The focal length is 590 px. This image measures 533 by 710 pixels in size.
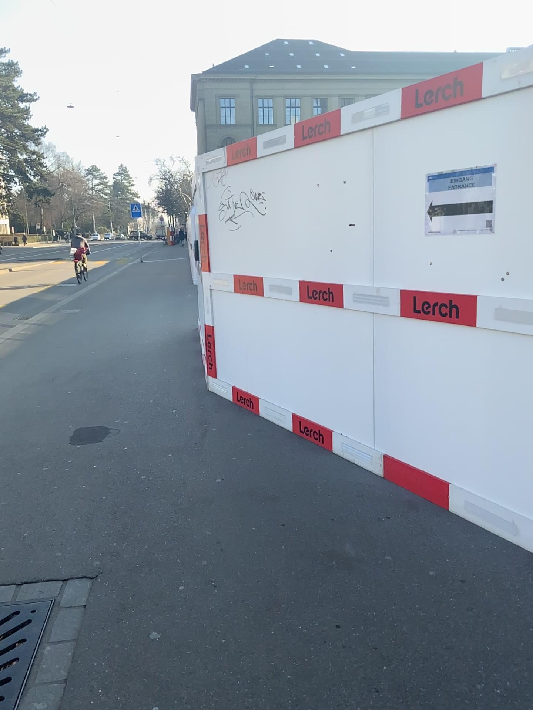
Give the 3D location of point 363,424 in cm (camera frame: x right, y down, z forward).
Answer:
(61, 48, 364)

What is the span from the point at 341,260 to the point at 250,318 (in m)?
1.39

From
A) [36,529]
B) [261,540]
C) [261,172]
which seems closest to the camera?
[261,540]

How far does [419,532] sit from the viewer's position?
283 centimetres

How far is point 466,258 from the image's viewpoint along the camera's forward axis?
2.76 meters

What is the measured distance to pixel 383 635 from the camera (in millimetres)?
2137

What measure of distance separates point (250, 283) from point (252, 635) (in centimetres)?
294

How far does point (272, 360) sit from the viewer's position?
4570 millimetres

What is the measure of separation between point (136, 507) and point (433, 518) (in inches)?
62.0

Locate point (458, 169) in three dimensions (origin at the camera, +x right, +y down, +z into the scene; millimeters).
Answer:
(890, -823, 2719)

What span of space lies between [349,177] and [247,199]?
4.40 feet

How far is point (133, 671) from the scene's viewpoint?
6.69ft

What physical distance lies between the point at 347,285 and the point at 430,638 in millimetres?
2044

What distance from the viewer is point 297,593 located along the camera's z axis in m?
2.41

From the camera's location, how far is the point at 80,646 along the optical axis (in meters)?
2.18

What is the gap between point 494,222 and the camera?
8.49 ft

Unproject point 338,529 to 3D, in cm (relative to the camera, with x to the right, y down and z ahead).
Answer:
(36, 90, 290)

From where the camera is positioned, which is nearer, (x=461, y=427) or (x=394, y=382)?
(x=461, y=427)

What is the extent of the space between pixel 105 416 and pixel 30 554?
6.63 ft

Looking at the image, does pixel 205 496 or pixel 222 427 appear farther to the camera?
pixel 222 427

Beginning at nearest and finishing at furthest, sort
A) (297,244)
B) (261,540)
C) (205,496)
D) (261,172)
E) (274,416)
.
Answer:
(261,540)
(205,496)
(297,244)
(261,172)
(274,416)

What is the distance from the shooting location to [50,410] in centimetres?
493
